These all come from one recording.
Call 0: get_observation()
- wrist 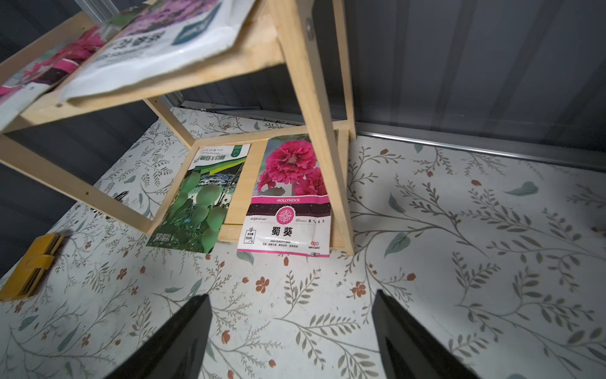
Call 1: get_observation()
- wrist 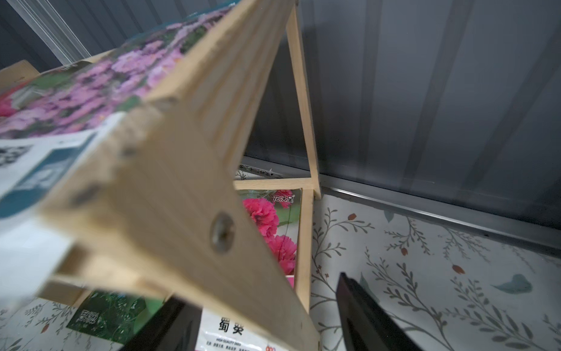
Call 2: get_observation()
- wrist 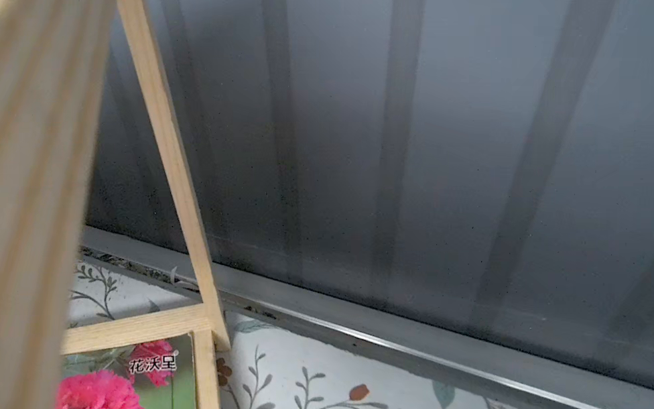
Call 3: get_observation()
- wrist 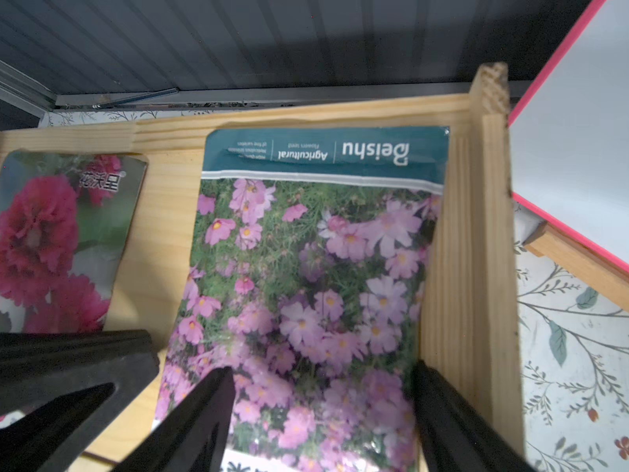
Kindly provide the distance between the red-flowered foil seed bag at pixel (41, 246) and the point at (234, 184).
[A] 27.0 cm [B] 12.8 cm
[B] 12.8 cm
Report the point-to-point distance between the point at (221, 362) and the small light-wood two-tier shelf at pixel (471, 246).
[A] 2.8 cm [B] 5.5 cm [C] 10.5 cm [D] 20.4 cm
[C] 10.5 cm
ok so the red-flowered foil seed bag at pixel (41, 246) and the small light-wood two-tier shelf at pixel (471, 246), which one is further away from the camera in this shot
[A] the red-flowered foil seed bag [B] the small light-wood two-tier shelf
[A] the red-flowered foil seed bag
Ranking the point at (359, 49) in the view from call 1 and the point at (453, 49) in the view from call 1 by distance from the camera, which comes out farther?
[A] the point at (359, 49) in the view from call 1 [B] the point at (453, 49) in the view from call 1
[A] the point at (359, 49) in the view from call 1
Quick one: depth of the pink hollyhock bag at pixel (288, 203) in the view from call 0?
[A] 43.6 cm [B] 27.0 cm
[B] 27.0 cm
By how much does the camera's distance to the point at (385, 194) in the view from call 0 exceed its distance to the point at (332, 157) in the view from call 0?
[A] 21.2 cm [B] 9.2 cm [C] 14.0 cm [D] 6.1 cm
[C] 14.0 cm
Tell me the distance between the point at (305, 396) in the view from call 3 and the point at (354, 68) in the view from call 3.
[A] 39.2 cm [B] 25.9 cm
[A] 39.2 cm
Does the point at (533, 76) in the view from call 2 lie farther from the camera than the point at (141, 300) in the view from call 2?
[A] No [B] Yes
[A] No
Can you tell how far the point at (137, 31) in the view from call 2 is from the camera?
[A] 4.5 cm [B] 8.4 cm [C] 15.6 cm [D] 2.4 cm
[C] 15.6 cm
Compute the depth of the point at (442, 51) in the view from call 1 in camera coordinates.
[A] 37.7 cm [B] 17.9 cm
[B] 17.9 cm
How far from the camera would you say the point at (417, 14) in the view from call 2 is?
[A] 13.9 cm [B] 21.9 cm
[B] 21.9 cm
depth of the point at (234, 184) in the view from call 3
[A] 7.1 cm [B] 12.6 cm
[B] 12.6 cm
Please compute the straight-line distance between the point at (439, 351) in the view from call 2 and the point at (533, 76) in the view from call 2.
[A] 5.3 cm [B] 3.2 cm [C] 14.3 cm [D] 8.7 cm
[C] 14.3 cm
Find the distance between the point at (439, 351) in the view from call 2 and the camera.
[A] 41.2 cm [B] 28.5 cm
[B] 28.5 cm
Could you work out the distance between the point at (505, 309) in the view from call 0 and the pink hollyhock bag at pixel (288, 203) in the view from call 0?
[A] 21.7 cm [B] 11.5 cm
[A] 21.7 cm
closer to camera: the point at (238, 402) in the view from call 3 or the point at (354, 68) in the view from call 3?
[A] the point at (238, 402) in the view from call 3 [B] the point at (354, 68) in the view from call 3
[A] the point at (238, 402) in the view from call 3
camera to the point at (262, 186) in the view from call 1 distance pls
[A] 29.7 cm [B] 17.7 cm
[A] 29.7 cm
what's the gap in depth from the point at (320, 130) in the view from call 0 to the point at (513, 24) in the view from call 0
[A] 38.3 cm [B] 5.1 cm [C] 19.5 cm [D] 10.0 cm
[D] 10.0 cm
